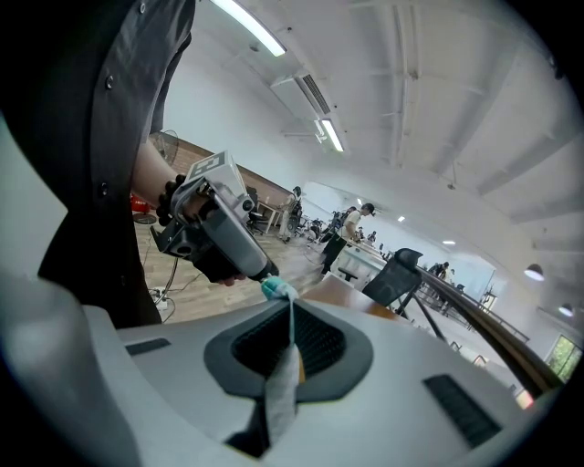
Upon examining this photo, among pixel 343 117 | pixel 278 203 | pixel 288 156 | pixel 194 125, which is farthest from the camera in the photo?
pixel 278 203

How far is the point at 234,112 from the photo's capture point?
2.240m

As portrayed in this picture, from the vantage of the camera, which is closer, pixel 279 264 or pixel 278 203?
pixel 279 264

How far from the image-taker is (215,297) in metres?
1.113

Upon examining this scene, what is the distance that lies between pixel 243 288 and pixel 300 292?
78.4 cm

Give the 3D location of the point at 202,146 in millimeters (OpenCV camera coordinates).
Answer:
(-1792, -1671, 2177)

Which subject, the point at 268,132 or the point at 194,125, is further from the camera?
the point at 268,132

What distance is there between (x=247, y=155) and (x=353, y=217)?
2757mm

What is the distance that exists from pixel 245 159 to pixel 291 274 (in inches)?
109.57

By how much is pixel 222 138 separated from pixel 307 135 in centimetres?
194.8

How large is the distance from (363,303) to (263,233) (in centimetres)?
324.8

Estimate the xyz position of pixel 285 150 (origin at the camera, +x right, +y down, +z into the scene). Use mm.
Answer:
(-212, -2334, 3635)

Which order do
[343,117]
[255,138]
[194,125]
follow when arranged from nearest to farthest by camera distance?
[194,125]
[343,117]
[255,138]

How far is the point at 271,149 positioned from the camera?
10.888 ft

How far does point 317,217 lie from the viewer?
5319 millimetres

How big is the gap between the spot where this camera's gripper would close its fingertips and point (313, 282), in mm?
2286

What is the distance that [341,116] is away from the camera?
2430mm

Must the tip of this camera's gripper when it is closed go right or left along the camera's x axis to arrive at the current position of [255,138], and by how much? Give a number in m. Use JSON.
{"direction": "left", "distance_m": 0.872}

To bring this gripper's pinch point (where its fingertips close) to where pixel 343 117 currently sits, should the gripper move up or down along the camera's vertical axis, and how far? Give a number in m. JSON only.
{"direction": "up", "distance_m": 2.593}

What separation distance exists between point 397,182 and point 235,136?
14.231 feet

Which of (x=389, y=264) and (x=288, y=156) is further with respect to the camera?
(x=288, y=156)

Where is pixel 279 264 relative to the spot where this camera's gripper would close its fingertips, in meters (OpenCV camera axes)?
(-0.219, 0.541, 2.265)

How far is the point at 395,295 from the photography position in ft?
2.914

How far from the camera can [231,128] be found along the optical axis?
2384 millimetres

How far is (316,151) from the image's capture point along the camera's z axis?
177.18 inches

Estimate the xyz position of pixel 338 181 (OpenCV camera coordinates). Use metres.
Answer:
(1.511, -1.609, 4.184)

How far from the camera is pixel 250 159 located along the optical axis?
306.0 cm
